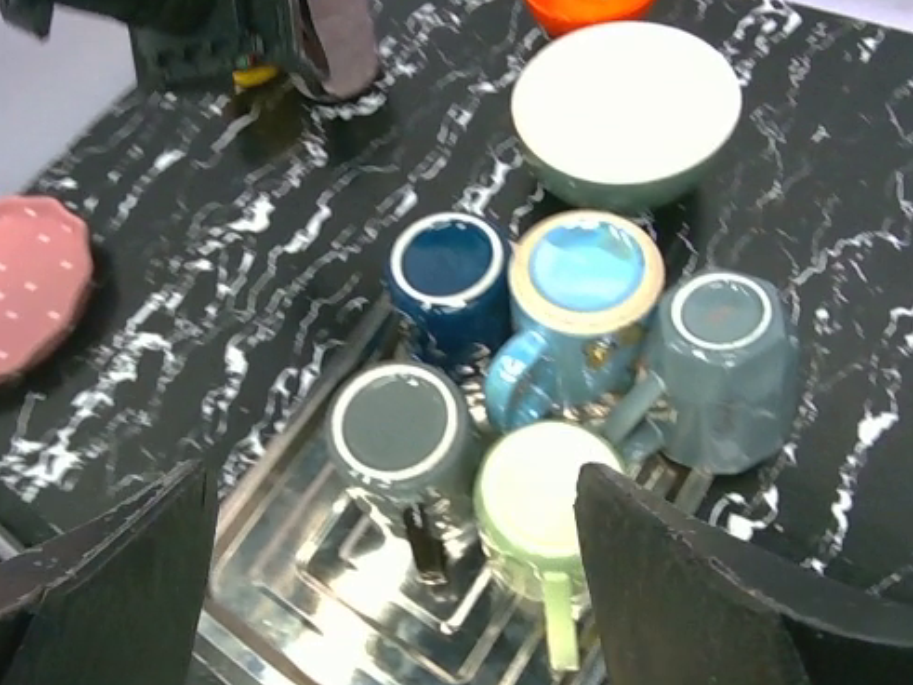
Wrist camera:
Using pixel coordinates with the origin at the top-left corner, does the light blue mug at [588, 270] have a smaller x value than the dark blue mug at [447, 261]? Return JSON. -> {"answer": "no"}
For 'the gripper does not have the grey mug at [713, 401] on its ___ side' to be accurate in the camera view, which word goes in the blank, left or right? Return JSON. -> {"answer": "left"}
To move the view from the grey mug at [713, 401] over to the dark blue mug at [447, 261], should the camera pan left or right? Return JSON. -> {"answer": "left"}
